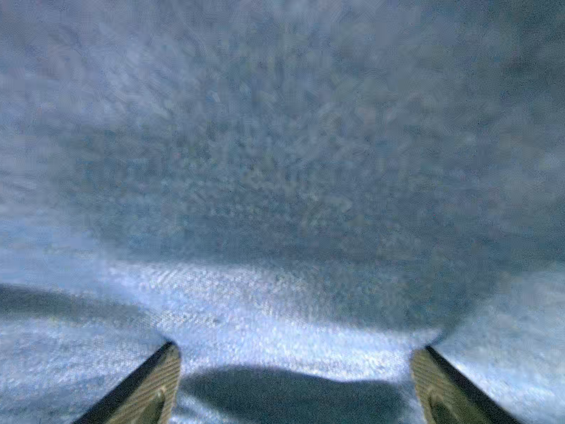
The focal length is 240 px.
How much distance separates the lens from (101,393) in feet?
0.38

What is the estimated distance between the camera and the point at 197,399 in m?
0.12

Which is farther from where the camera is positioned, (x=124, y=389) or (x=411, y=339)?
(x=411, y=339)

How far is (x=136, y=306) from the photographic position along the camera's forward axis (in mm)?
90

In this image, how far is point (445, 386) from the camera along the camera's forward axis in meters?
0.07

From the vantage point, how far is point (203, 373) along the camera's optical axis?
10.7 cm

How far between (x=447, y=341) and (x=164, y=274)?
0.11 meters

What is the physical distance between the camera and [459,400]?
64 millimetres

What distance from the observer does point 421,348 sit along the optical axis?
0.282 feet

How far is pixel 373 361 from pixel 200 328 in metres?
0.07

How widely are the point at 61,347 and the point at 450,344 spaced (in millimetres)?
158

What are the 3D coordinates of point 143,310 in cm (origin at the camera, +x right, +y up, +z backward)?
(-5.3, -3.5, -9.1)

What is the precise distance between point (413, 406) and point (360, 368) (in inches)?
1.51

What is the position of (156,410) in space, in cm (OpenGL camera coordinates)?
(-4.3, -6.4, -8.1)

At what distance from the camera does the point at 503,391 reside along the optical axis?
3.84 inches

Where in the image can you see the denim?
(287, 165)
